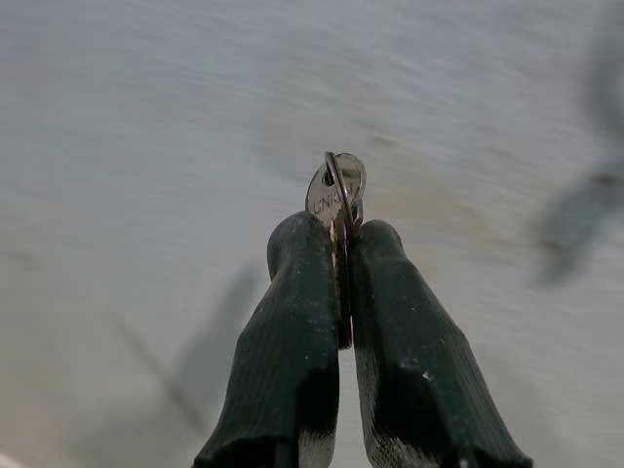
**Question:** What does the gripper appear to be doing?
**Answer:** Holding a small metal item

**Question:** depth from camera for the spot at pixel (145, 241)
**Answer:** 22.3 centimetres

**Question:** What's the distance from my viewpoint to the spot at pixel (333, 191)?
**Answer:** 11.0 centimetres

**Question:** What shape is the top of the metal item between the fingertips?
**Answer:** Rounded

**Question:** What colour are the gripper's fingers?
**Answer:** The gripper's fingers are black.

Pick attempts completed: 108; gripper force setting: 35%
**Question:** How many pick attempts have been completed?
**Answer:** 108 attempts

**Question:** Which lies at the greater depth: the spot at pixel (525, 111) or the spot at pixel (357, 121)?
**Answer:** The spot at pixel (357, 121)

